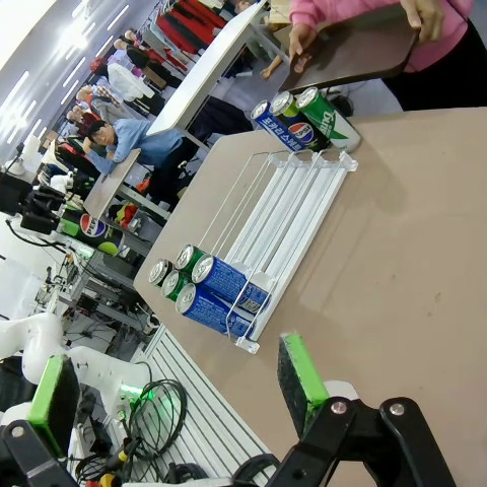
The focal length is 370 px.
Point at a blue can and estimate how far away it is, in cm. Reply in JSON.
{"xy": [217, 276], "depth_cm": 56.3}
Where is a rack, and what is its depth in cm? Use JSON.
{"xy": [267, 235], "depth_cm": 72.0}
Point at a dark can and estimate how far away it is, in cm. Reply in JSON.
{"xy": [282, 106], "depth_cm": 64.9}
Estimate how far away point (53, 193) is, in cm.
66.7
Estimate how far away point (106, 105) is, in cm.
488.5
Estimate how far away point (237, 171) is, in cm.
98.5
